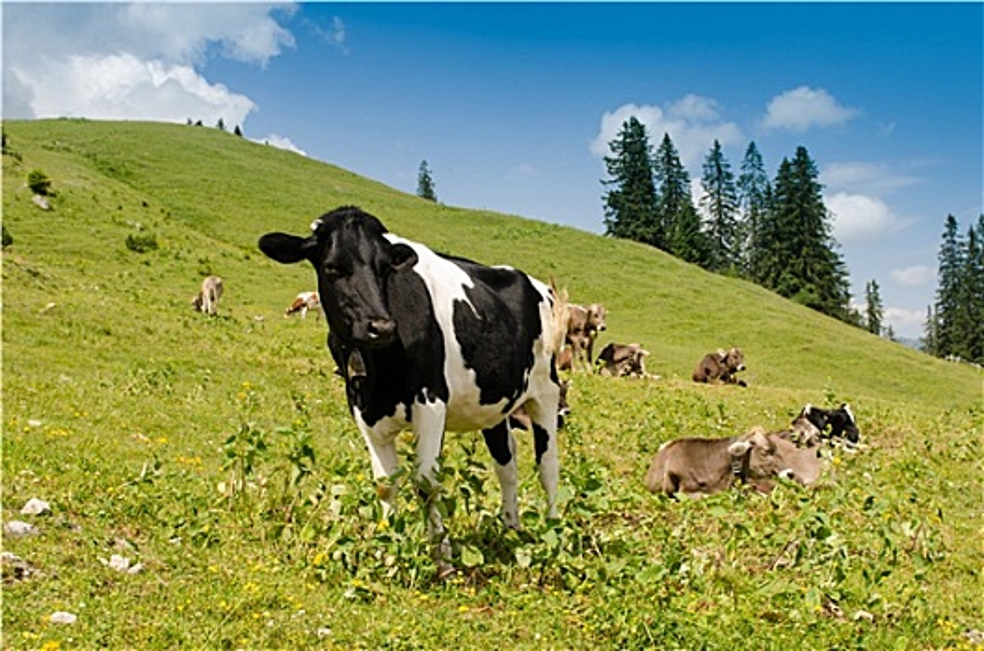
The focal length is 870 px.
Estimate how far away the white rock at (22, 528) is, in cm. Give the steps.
Edge pixels: (3, 528), (37, 528)
Real size ≈ 25.7 cm
Apparent size = 37 - 3 = 34 px
Depth = focal length × real size / apparent size = 870 × 25.7 / 34 = 657.6 cm
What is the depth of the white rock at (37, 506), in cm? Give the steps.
Edge pixels: (20, 510), (50, 510)
Real size ≈ 24.5 cm
Apparent size = 50 - 20 = 30 px
Depth = focal length × real size / apparent size = 870 × 24.5 / 30 = 710.5 cm
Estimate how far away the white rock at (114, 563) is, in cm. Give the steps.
Edge pixels: (102, 559), (127, 569)
Real size ≈ 19.7 cm
Apparent size = √((127 - 102)² + (569 - 559)²) = 27 px
Depth = focal length × real size / apparent size = 870 × 19.7 / 27 = 634.8 cm
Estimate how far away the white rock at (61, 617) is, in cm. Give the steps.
Edge pixels: (49, 616), (77, 619)
Real size ≈ 16.5 cm
Apparent size = √((77 - 49)² + (619 - 616)²) = 28 px
Depth = focal length × real size / apparent size = 870 × 16.5 / 28 = 512.7 cm
